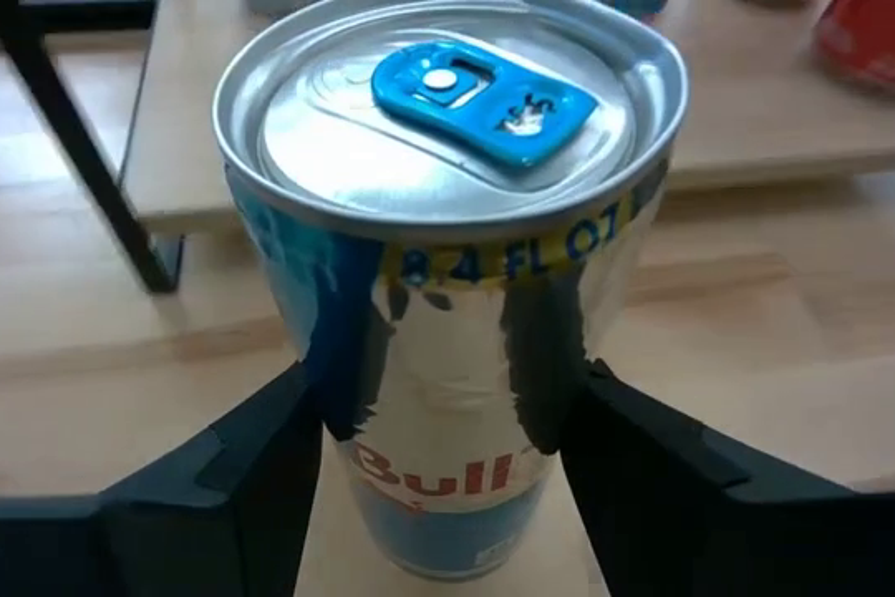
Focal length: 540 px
<question>how far till the fingertips are even with the red Fanta can at (x=872, y=32)</question>
<answer>The approach depth from the fingertips to the red Fanta can at (x=872, y=32) is about 15.3 centimeters.</answer>
<question>Is the slim Red Bull can at (x=448, y=130) within a radius of 10 centimeters around the gripper fingertips? (yes/no)</question>
<answer>Yes.</answer>
<question>How far is the red Fanta can at (x=872, y=32) displaced sideways from the gripper fingers?</question>
<answer>To be in line with the red Fanta can at (x=872, y=32), the fingertips should slide 18.8 centimeters to the right.</answer>
